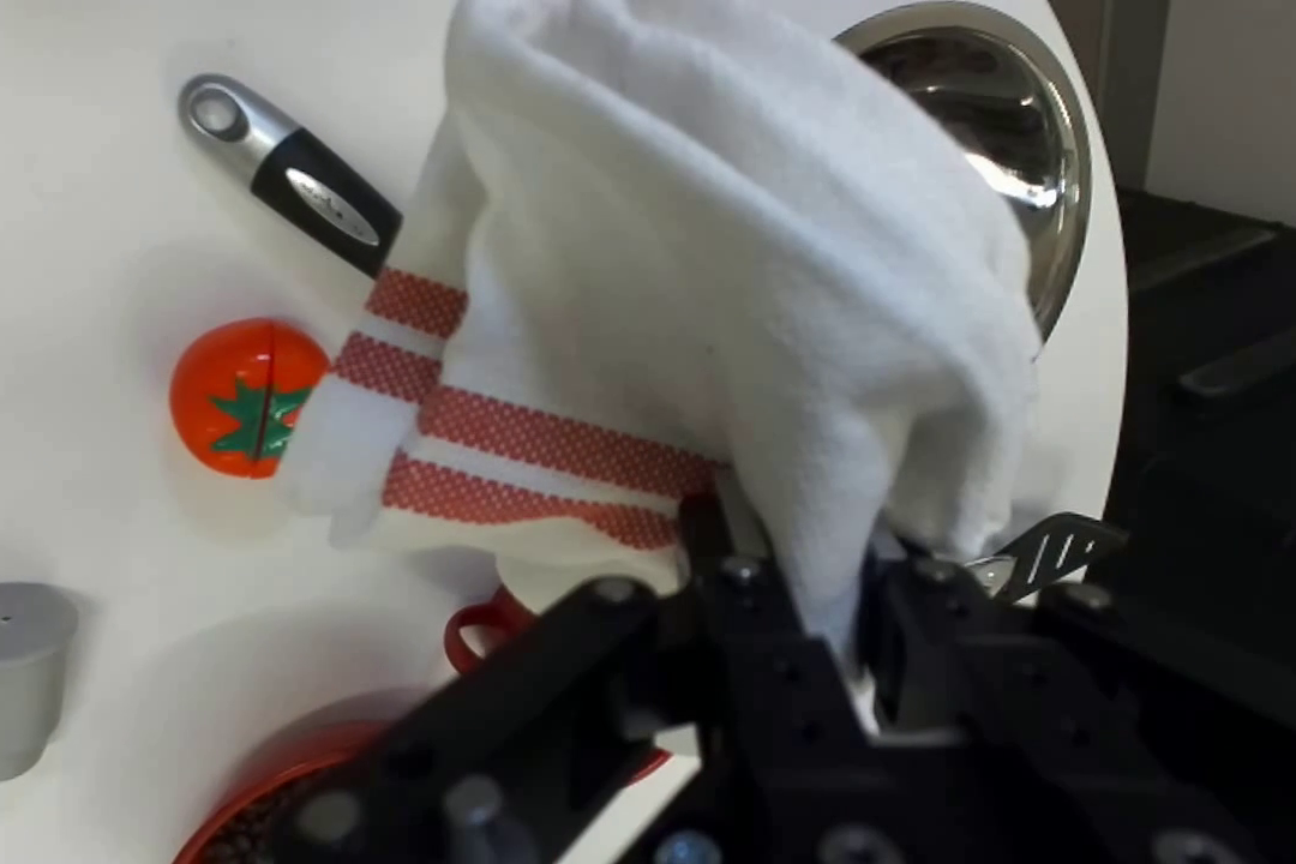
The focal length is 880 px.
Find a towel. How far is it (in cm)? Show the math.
Location: (701, 283)
Opposite edges: (395, 242), (1032, 367)
Size in the image = √((1032 − 395)² + (367 − 242)²) = 649 px
True size ≈ 10.9 cm
Distance = focal length × true size ÷ size in the image = 880 × 10.9 ÷ 649 = 14.8 cm
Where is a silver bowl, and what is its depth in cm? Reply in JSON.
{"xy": [969, 61], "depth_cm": 35.8}
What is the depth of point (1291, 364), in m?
0.84
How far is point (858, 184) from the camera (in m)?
0.12
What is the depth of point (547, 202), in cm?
14.1
